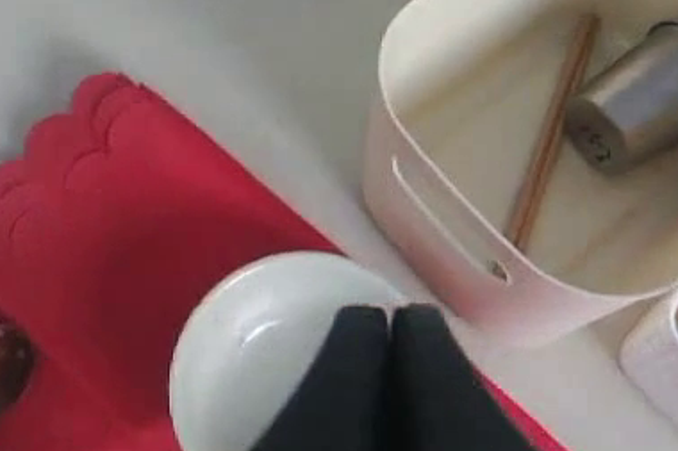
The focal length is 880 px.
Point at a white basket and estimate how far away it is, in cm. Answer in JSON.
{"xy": [471, 52], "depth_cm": 53.0}
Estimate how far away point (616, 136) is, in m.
0.522
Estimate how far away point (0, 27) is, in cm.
55.4
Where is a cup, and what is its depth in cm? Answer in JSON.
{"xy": [669, 90], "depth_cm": 52.5}
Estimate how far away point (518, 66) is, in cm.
58.2
